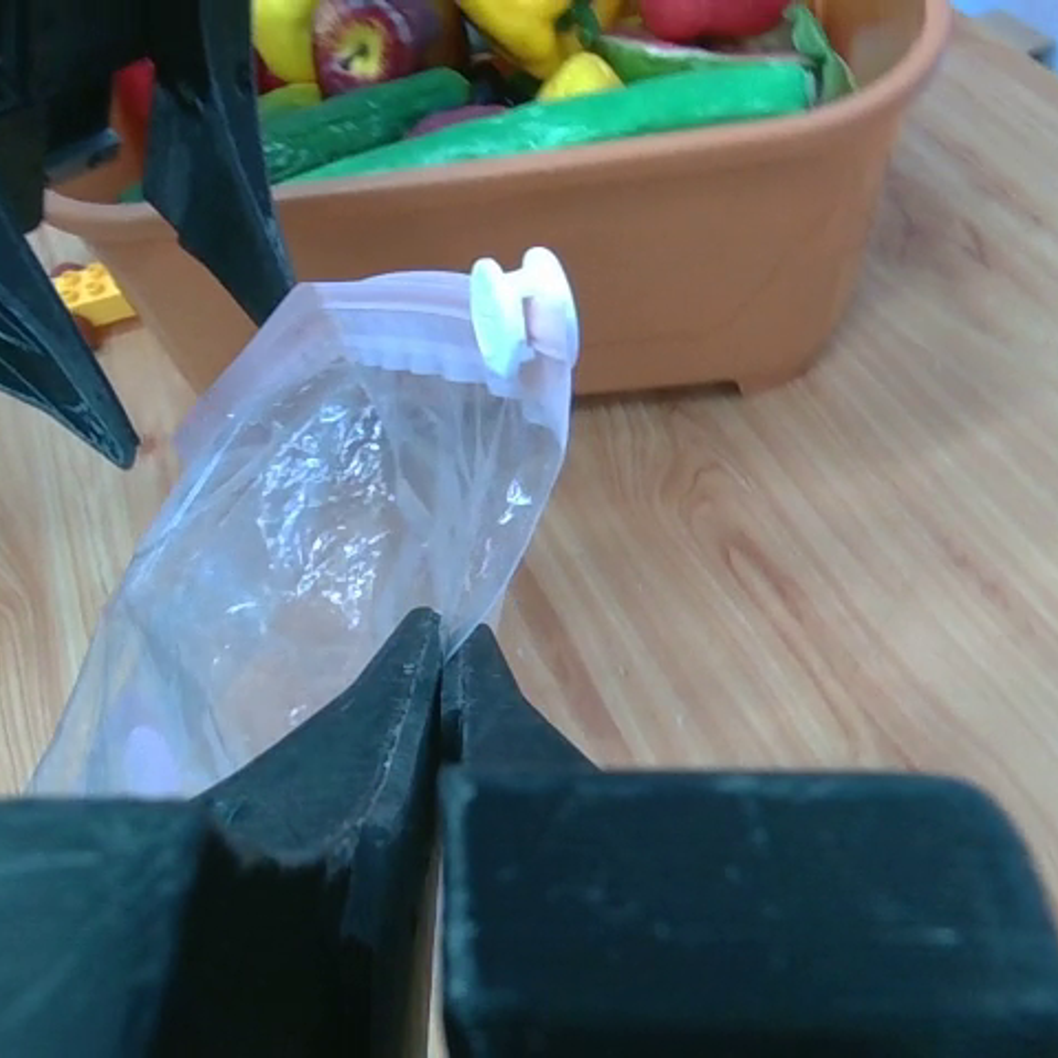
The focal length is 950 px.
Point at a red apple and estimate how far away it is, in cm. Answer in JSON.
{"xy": [369, 42], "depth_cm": 41.8}
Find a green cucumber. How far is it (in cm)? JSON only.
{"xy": [726, 93], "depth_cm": 33.3}
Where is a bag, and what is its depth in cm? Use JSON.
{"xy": [375, 430], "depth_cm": 19.0}
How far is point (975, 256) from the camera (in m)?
0.504
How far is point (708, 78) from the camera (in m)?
0.337
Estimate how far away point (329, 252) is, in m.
0.374
